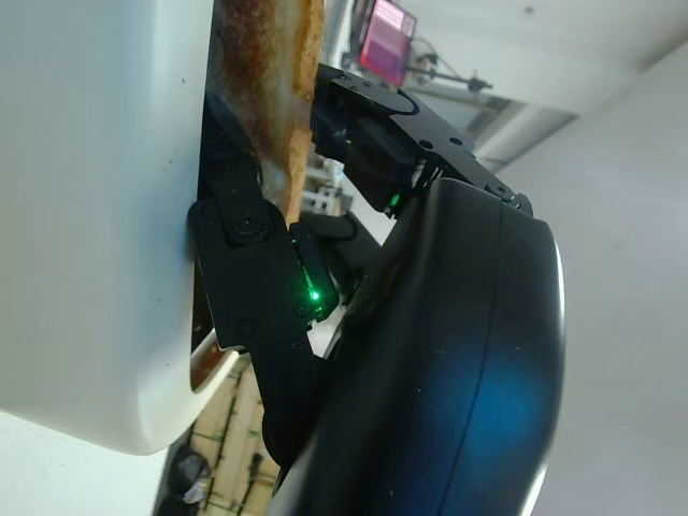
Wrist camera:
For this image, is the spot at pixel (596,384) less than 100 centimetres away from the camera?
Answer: No
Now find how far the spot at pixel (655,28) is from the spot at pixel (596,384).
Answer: 279 centimetres
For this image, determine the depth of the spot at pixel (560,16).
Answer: 255 centimetres
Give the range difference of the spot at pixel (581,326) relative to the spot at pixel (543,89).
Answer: -76 centimetres
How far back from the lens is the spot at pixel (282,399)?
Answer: 7 centimetres
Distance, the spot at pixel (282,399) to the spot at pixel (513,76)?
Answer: 393 centimetres
